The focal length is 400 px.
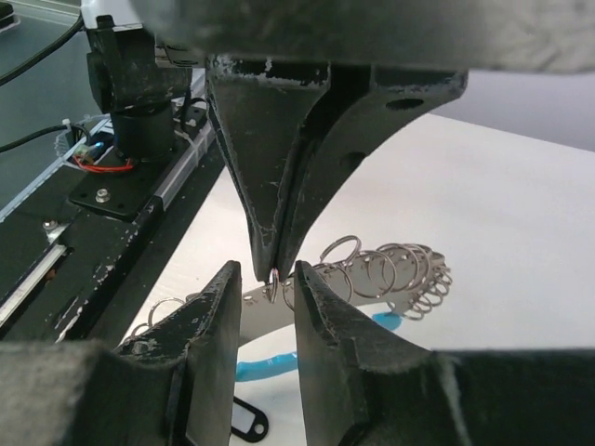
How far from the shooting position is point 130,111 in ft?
1.20

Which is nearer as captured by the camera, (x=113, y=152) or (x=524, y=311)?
(x=524, y=311)

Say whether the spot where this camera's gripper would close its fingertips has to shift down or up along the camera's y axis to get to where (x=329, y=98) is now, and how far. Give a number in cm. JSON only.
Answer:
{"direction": "up", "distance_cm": 4.6}

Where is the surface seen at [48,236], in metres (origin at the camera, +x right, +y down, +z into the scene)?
(-0.224, 0.012, 0.343)

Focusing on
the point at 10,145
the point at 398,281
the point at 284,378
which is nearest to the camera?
the point at 398,281

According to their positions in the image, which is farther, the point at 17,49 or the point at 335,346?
the point at 17,49

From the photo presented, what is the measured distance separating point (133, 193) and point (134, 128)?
0.06m

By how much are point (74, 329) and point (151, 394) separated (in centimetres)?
30.7

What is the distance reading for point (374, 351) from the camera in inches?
2.85

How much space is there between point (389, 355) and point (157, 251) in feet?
1.09

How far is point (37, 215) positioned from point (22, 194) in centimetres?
3.6

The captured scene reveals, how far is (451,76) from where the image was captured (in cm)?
7.8

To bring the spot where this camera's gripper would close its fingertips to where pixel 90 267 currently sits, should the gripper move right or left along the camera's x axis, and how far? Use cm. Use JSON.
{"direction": "left", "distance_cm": 16.7}

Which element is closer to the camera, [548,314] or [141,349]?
[141,349]

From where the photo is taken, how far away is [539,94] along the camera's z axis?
1.949 ft

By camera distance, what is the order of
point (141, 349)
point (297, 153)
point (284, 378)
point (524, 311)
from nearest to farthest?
point (141, 349), point (297, 153), point (284, 378), point (524, 311)

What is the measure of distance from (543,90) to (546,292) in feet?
1.13

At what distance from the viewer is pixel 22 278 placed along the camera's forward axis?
31.3cm

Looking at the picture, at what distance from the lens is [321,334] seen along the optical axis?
8.3 cm

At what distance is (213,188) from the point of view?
16.67 inches

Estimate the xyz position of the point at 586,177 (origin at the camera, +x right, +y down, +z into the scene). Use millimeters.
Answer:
(368, -59, 530)

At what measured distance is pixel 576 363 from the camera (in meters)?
0.03

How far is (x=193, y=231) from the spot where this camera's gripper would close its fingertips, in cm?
24.7

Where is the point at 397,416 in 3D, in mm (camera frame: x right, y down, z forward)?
(10, 19, 39)

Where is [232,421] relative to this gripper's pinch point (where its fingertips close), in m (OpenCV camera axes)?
(-0.033, 0.118, 0.120)

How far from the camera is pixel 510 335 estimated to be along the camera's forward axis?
1.147 ft

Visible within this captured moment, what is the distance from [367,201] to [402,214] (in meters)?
0.04
